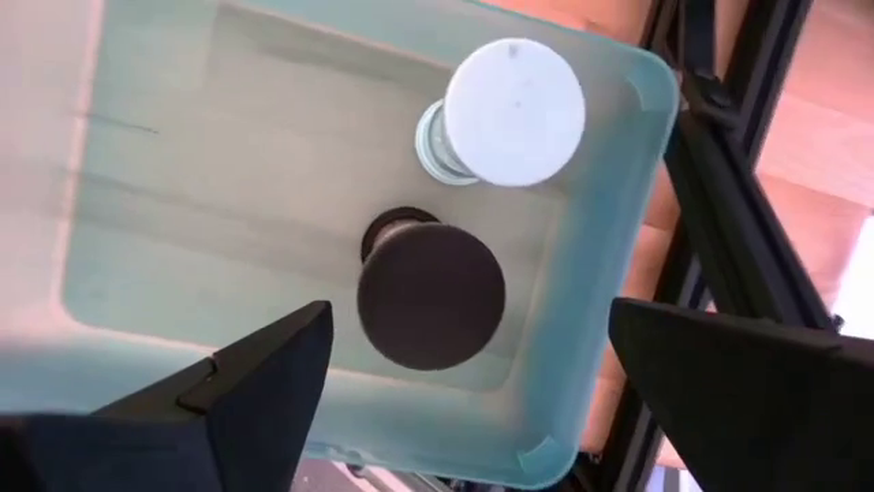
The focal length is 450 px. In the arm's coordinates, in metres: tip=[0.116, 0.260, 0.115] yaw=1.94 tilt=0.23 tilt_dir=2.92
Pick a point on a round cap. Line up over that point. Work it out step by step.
Round cap: at (514, 103)
Going straight down, the gripper lands at: (464, 298)
Gap right in the image ≈ 0.017 m
Gap up in the image ≈ 0.056 m
Image right, in the arm's axes = (cos(yaw), sin(yaw)) = (cos(1.94), sin(1.94)) = (-0.361, 0.933)
Image up, in the arm's axes = (-sin(yaw), cos(yaw)) = (-0.933, -0.361)
Move = gap right × image right + gap up × image up = 0.017 × (-0.361, 0.933) + 0.056 × (-0.933, -0.361) = (-0.058, -0.004) m
New position = tip + move = (0.116, 0.260) + (-0.058, -0.004) = (0.058, 0.256) m
Distance to move = √((-0.058)² + (-0.004)²) = 0.058 m
Lined up before moving (within 0.02 m)? 0.058 ≥ 0.02, so no
